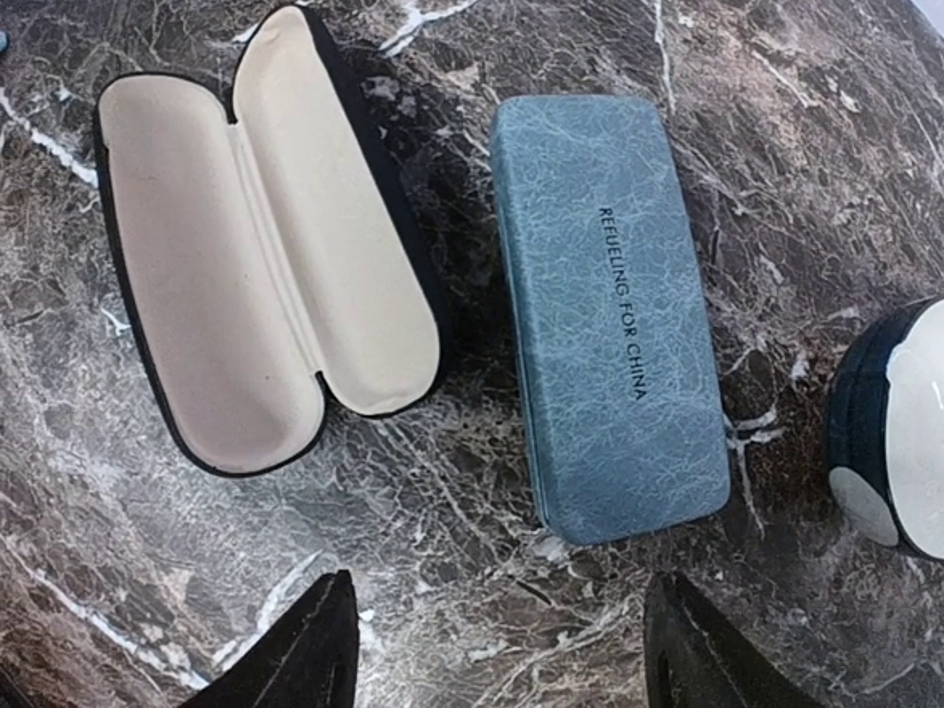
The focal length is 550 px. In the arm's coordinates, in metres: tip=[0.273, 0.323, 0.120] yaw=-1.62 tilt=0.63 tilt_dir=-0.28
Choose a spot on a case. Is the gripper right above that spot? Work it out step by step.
Case: pixel (280, 285)
Going straight down, the gripper lands at: (456, 510)
Offset right in the image ≈ -0.067 m
Offset up in the image ≈ 0.082 m
Image right, in the arm's axes = (cos(yaw), sin(yaw)) = (cos(-1.62), sin(-1.62)) = (-0.049, -0.999)
Image up, in the arm's axes = (-sin(yaw), cos(yaw)) = (0.999, -0.049)
Move = offset right * image right + offset up * image up = -0.067 * (-0.049, -0.999) + 0.082 * (0.999, -0.049) = (0.085, 0.063) m
Goal = tip + move = (0.273, 0.323) + (0.085, 0.063) = (0.358, 0.386) m
Distance to move = sqrt(0.085^2 + 0.063^2) = 0.106 m
Lined up (within 0.02 m)? 0.106 >= 0.02, so no
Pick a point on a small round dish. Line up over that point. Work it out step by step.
Small round dish: pixel (927, 398)
Going straight down, the gripper lands at: (456, 510)
Offset right in the image ≈ 0.170 m
Offset up in the image ≈ 0.033 m
Image right, in the arm's axes = (cos(yaw), sin(yaw)) = (cos(-1.62), sin(-1.62)) = (-0.049, -0.999)
Image up, in the arm's axes = (-sin(yaw), cos(yaw)) = (0.999, -0.049)
Move = offset right * image right + offset up * image up = 0.170 * (-0.049, -0.999) + 0.033 * (0.999, -0.049) = (0.025, -0.171) m
Goal = tip + move = (0.273, 0.323) + (0.025, -0.171) = (0.298, 0.152) m
Distance to move = sqrt(0.025^2 + (-0.171)^2) = 0.173 m
Lined up before the move (within 0.02 m)? 0.173 >= 0.02, so no
